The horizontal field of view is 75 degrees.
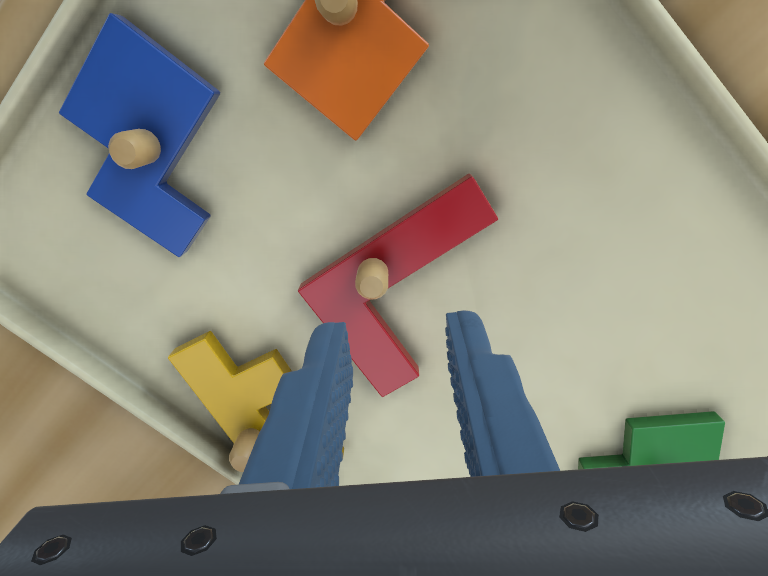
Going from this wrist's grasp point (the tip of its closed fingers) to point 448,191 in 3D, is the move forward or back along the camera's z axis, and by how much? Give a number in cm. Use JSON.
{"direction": "forward", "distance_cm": 3.7}

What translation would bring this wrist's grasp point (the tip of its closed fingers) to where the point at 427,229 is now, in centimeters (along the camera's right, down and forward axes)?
(1.3, -4.2, 4.2)

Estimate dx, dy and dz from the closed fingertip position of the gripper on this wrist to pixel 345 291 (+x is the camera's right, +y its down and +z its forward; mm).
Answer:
(-21, -17, 53)

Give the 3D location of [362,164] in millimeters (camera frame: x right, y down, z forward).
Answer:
(-9, -50, 205)

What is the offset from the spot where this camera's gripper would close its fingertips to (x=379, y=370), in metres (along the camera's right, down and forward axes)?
(-0.007, 0.019, 0.067)

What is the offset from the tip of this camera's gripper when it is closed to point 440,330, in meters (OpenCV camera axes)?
(0.021, 0.001, 0.069)

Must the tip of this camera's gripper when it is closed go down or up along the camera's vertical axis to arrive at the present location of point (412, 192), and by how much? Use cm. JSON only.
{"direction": "up", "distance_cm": 5.8}

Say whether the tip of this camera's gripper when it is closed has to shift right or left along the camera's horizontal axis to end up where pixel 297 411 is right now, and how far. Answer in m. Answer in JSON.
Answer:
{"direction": "left", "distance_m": 0.024}

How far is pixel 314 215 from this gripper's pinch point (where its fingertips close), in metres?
0.078

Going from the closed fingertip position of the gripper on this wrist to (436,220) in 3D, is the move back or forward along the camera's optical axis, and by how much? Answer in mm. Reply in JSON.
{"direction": "forward", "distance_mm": 41}

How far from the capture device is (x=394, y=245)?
208 mm

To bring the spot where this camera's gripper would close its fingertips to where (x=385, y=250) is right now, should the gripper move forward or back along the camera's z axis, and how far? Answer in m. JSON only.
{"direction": "forward", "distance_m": 0.046}

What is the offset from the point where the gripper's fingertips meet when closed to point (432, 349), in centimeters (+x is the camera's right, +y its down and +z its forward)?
(1.8, 1.1, 7.3)

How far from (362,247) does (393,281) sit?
0.020m

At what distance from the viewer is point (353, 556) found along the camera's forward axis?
0.207 feet

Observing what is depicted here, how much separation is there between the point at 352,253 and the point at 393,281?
0.83 inches

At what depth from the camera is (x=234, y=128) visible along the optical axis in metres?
0.200

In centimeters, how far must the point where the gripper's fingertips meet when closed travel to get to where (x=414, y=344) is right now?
7.3

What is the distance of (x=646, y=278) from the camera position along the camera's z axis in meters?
0.221

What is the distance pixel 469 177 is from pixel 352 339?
8.6 centimetres
